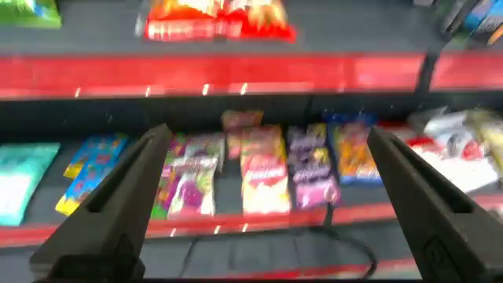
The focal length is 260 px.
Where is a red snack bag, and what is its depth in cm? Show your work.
Location: (255, 16)
Endpoints: (225, 20), (287, 20)
Size in pixels = 287 - 225 = 62 px
Physical size: about 7.1 cm
Depth = focal length * physical size / size in pixels = 260 * 7.1 / 62 = 29.8 cm
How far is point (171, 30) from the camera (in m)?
0.29
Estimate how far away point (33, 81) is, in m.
0.28
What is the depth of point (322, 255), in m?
0.94
